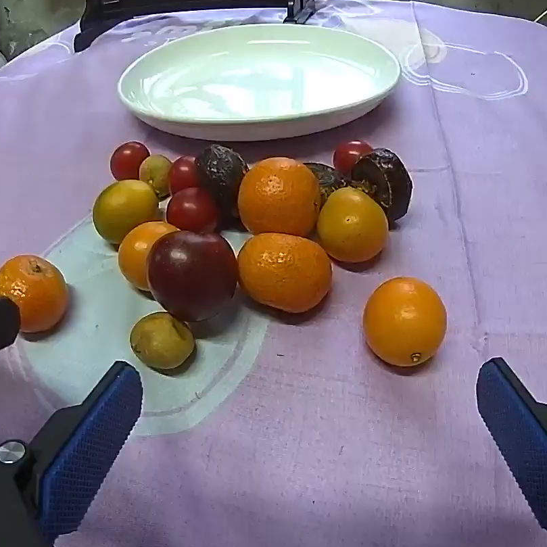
If this photo were placed immediately to the left of another photo, would the dark fruit at x=191, y=269 be closer to the join than to this photo's outer edge?
[1] no
[2] yes
-> 1
Would the dark stand at x=104, y=9 have to move rightward in the picture to reach its centre?
[1] no
[2] yes
-> 2
